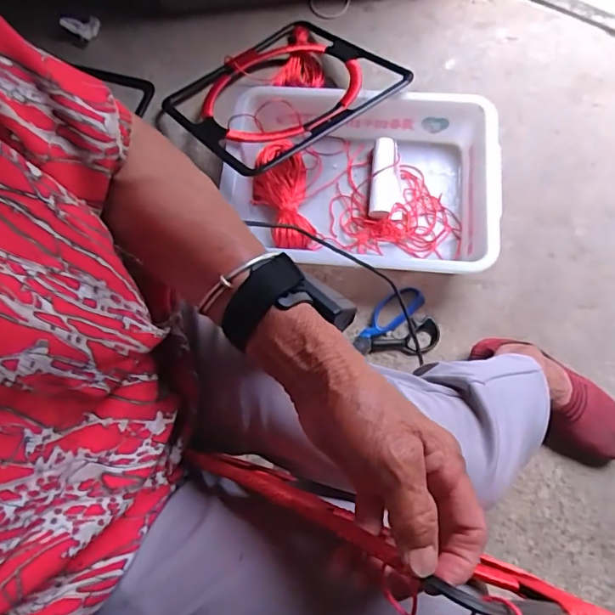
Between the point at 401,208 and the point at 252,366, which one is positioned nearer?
the point at 252,366

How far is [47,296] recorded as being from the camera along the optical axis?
0.848 feet

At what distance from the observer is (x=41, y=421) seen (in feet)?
0.917

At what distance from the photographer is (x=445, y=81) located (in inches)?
37.99

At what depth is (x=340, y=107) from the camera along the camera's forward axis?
2.604 ft

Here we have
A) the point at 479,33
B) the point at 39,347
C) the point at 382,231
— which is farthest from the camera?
the point at 479,33

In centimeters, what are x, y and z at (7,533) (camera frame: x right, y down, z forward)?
(-15.2, 11.5, 25.6)

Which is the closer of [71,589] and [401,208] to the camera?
[71,589]

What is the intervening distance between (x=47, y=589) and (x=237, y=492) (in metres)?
0.149

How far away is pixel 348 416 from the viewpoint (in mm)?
265

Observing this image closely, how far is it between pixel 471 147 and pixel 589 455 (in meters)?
0.512

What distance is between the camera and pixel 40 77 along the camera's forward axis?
0.838 feet

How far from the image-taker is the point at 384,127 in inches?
34.44

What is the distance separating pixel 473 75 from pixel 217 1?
520 mm

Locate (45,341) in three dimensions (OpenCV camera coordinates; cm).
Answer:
(-13.1, 1.7, 25.3)

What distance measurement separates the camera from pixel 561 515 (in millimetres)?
715

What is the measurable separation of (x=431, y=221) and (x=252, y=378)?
1.827 feet

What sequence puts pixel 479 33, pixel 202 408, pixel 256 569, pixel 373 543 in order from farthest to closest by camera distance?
pixel 479 33 > pixel 202 408 > pixel 256 569 > pixel 373 543

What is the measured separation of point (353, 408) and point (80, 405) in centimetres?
16.8

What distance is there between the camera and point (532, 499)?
72.5 cm

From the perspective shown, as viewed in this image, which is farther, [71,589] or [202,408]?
[202,408]

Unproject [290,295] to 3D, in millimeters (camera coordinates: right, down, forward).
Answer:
(-10, -7, 299)

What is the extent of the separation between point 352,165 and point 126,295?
2.130 feet
